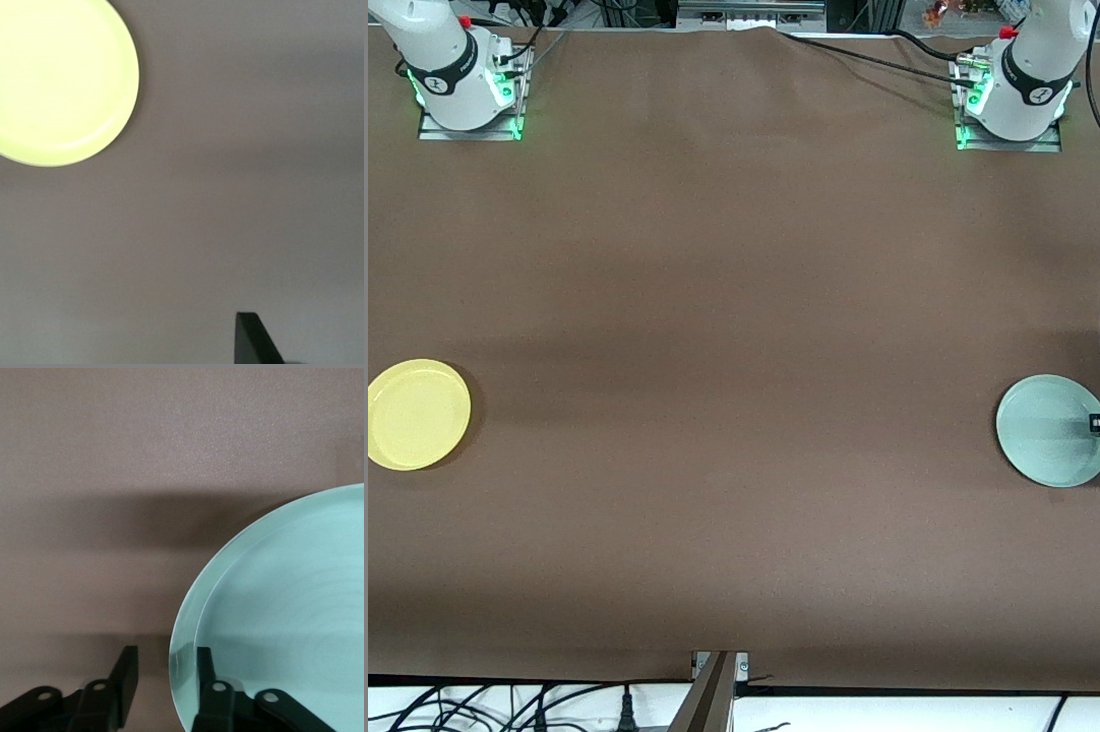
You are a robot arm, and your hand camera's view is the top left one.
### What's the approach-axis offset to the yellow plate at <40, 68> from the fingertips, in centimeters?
I'd say 26.5 centimeters.

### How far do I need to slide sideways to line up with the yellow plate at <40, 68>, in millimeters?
From here, 87 millimeters to the left.

